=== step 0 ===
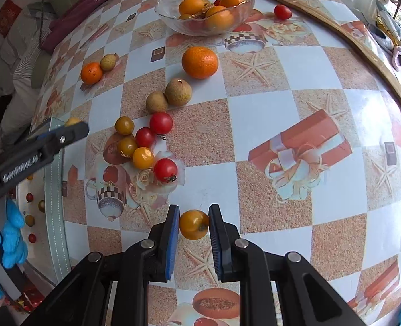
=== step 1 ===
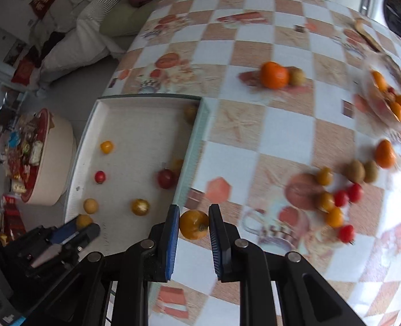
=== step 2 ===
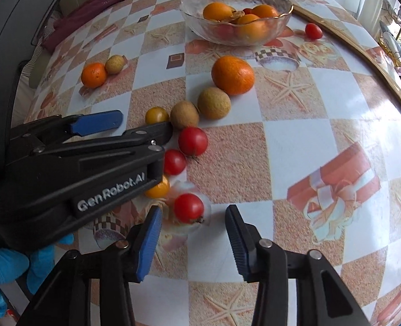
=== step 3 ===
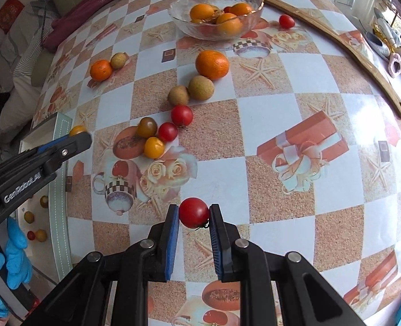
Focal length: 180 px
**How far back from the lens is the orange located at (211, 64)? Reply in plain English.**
In camera coordinates, the orange located at (211, 64) has a depth of 16.0 centimetres.

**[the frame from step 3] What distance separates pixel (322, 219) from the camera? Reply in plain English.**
The distance between the lens and pixel (322, 219) is 13.3 centimetres.

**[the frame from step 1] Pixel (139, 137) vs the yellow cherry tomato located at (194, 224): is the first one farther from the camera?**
yes

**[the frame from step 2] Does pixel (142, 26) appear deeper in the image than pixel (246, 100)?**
yes

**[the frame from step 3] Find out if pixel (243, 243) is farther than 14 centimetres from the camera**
no

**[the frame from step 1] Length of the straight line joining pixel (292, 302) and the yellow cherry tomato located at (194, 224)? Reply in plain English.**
The segment joining pixel (292, 302) and the yellow cherry tomato located at (194, 224) has a length of 8.2 centimetres.

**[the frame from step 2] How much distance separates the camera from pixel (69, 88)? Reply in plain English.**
Pixel (69, 88) has a depth from the camera of 22.7 centimetres.

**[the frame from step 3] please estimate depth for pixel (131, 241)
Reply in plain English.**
From where the picture was taken, pixel (131, 241) is about 17.6 centimetres away.

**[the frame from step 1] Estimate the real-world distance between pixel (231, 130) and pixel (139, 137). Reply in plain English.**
A straight line from pixel (231, 130) to pixel (139, 137) would be 13.4 centimetres long.

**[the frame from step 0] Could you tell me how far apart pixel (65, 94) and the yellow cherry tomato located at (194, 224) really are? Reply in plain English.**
distance from pixel (65, 94) to the yellow cherry tomato located at (194, 224) is roughly 35.9 centimetres

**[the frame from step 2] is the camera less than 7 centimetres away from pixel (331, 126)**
no

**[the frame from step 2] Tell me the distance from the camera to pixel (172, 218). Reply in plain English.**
From the lens, pixel (172, 218) is about 13.4 centimetres away.

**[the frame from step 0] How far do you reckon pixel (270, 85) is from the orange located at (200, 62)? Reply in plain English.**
Between pixel (270, 85) and the orange located at (200, 62), the distance is 7.1 centimetres.

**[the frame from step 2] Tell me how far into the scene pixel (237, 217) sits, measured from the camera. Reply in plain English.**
Pixel (237, 217) sits 9.6 centimetres from the camera.

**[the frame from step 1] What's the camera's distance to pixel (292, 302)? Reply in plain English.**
The depth at pixel (292, 302) is 4.0 centimetres.

